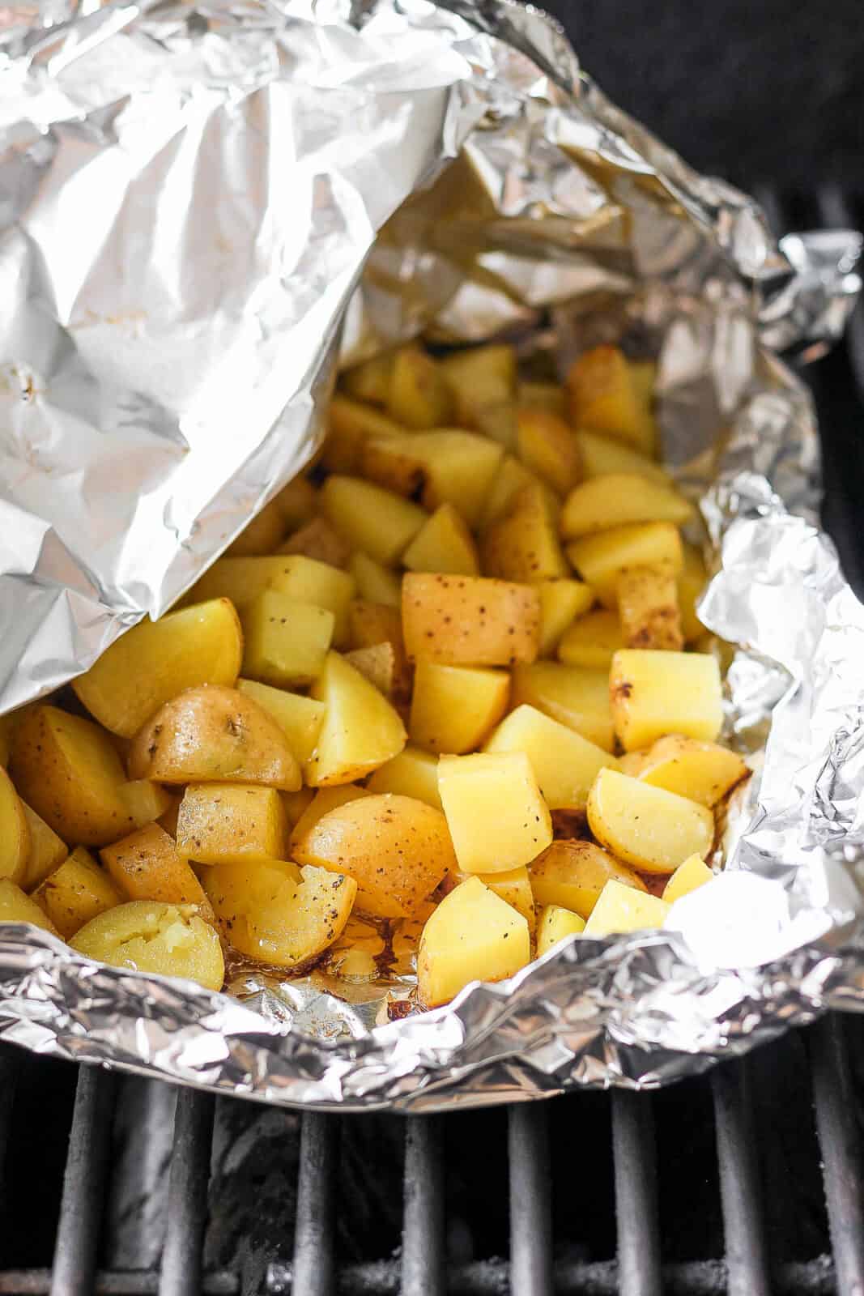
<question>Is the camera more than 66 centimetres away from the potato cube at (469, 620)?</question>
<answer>no</answer>
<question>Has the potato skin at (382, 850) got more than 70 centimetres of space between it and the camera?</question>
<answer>no</answer>
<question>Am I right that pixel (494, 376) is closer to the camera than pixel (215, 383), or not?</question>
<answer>no</answer>
